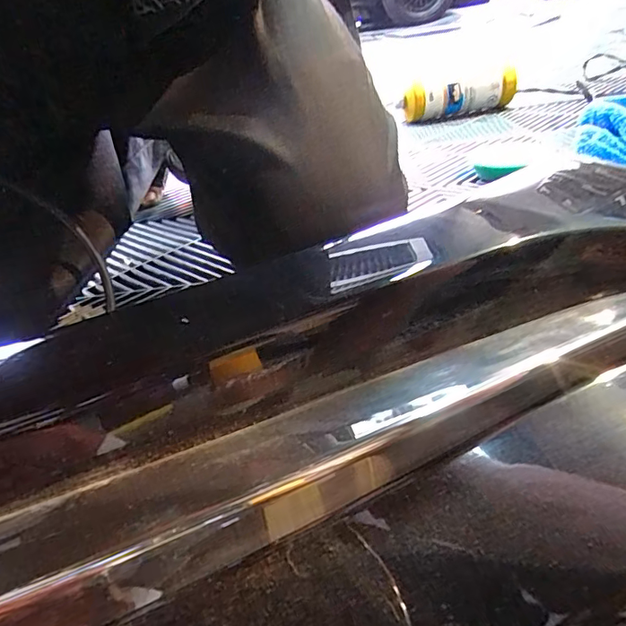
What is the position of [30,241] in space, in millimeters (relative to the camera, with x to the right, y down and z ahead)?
(-201, -51, 368)

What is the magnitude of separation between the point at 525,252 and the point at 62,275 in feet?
1.024

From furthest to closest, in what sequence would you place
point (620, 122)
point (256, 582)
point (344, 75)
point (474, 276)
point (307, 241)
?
point (620, 122)
point (344, 75)
point (307, 241)
point (474, 276)
point (256, 582)

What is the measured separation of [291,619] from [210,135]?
12.43 inches

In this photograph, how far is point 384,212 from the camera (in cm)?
34.7

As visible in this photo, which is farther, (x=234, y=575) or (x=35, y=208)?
(x=35, y=208)

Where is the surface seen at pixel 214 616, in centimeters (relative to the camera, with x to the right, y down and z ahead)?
(-2.8, 8.6, 14.6)

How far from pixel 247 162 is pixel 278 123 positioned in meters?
0.034

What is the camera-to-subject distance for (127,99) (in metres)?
0.383

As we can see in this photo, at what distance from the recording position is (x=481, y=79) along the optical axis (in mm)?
967

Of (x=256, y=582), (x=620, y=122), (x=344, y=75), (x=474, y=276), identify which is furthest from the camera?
(x=620, y=122)

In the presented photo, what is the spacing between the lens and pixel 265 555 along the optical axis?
0.156 m

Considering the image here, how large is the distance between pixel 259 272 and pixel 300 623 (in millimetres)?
256

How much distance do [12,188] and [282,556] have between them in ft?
1.079

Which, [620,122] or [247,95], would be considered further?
[620,122]

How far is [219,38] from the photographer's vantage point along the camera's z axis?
37.0cm

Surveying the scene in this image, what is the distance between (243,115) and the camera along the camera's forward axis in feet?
1.183

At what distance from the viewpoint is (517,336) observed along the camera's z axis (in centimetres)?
20.6

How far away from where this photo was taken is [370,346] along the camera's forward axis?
29.7 centimetres

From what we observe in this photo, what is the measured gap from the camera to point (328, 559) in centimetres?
15.6

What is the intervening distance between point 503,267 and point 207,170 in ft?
0.773

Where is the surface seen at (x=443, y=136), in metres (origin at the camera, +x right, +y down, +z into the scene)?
(0.215, -0.290, 0.850)

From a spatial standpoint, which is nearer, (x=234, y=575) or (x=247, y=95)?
(x=234, y=575)
